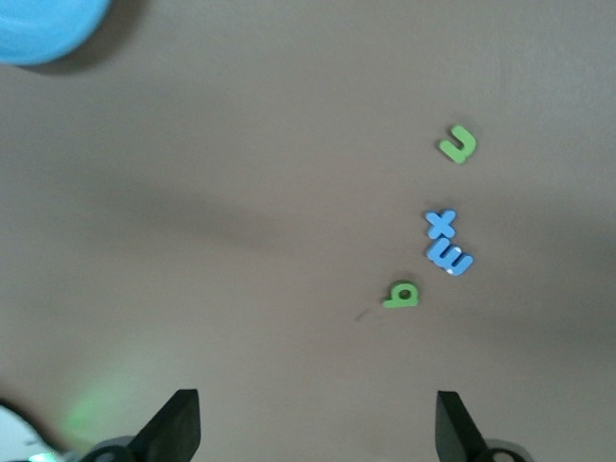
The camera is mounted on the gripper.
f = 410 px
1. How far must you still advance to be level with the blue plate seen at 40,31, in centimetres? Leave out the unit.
17
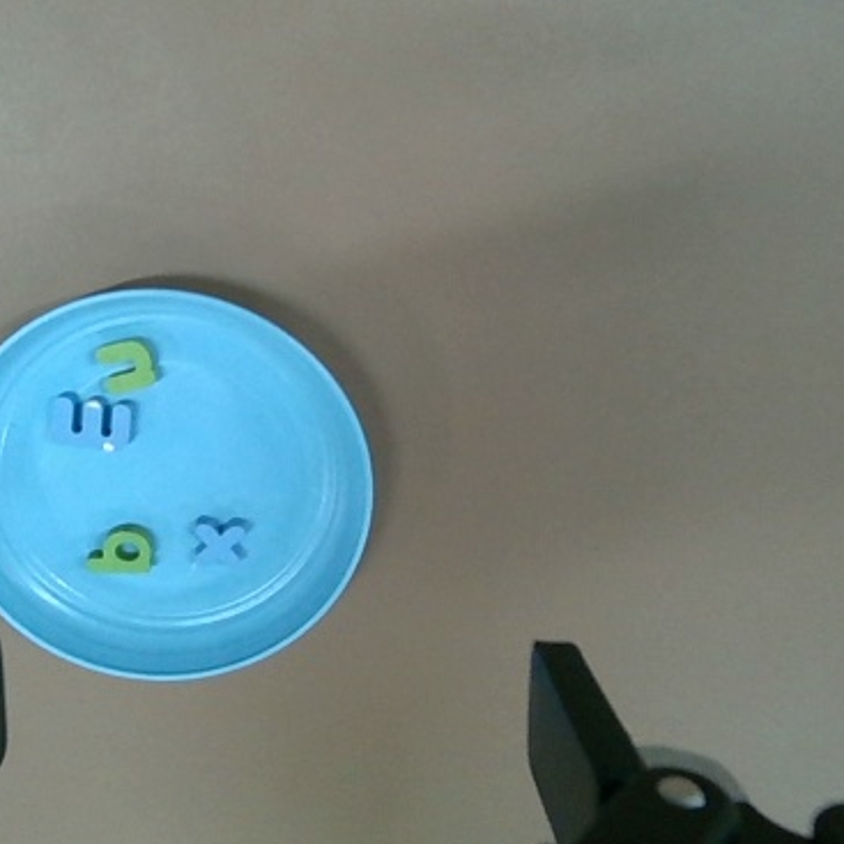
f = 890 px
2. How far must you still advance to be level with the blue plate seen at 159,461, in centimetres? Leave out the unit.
27
